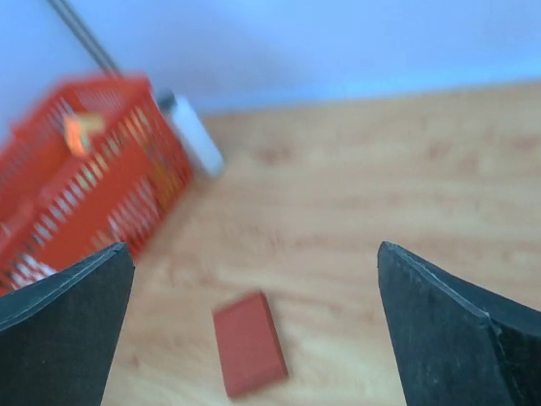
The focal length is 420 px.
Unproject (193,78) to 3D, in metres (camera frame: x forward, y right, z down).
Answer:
(1.004, -0.187, -0.303)

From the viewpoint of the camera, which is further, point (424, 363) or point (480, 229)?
point (480, 229)

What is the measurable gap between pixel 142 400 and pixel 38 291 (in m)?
0.570

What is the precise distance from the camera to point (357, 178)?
26.60 inches

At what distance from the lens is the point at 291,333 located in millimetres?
559

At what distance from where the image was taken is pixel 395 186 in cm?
63.8

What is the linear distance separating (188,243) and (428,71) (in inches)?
21.04

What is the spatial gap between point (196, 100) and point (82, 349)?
102.3cm

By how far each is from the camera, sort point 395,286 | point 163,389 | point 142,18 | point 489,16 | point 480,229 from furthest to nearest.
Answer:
1. point 142,18
2. point 489,16
3. point 163,389
4. point 480,229
5. point 395,286

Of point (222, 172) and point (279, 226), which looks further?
point (222, 172)

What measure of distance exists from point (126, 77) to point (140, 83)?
0.186 ft

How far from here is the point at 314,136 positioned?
776 millimetres

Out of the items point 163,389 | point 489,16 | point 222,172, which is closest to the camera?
point 163,389

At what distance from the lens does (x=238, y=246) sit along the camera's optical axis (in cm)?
68.9

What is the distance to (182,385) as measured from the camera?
0.576m

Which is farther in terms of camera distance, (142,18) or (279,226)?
(142,18)

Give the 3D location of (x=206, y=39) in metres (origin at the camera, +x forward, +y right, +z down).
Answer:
(0.889, -0.138, -0.351)

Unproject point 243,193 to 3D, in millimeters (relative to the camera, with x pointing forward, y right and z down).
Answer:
(760, -50, -17)

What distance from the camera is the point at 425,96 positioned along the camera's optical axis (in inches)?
28.58

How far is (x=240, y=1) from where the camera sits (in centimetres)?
78.4

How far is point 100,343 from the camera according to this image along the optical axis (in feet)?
0.392

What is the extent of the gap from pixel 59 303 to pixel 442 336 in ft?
0.293

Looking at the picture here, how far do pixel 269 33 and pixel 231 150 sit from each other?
9.47 inches
